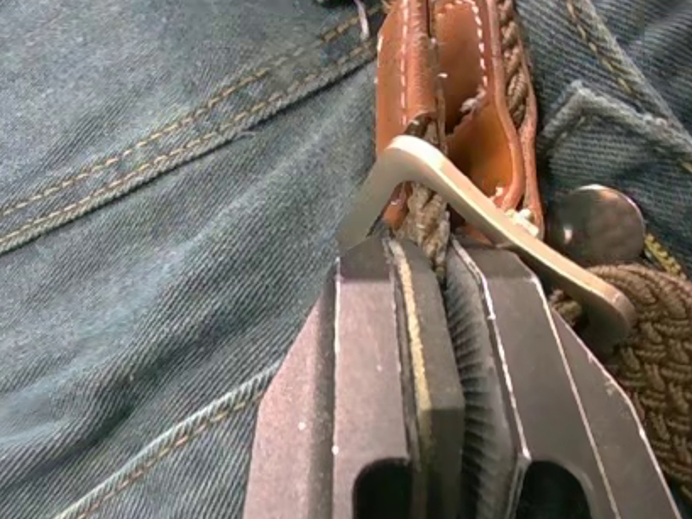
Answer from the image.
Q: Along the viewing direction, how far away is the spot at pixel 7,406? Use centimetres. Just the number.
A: 15.1
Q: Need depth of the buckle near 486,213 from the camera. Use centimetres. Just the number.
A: 8.5
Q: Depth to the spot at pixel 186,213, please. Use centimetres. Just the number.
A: 14.6
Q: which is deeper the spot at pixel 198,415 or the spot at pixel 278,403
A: spot at pixel 198,415
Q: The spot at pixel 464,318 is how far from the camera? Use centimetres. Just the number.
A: 7.5
